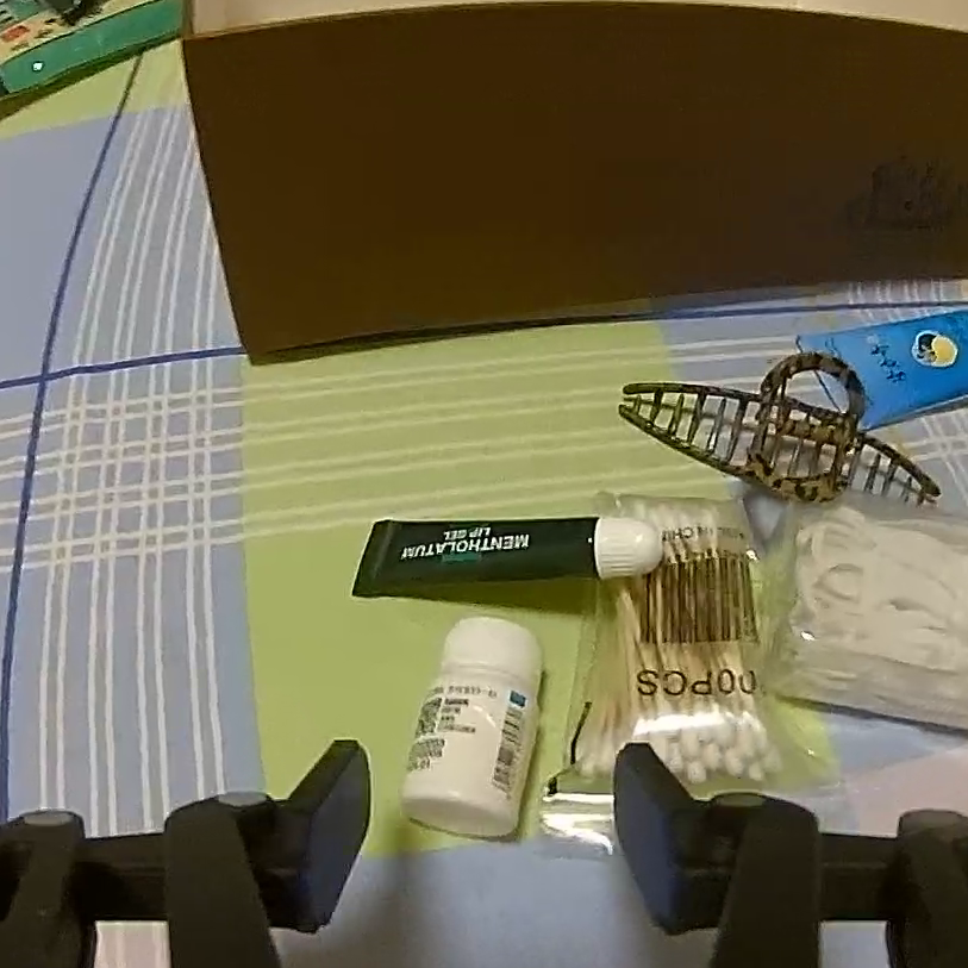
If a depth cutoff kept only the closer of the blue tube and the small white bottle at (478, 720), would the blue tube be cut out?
Yes
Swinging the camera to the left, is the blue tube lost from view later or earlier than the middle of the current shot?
Earlier
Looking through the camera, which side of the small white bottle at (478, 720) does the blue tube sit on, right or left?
Right
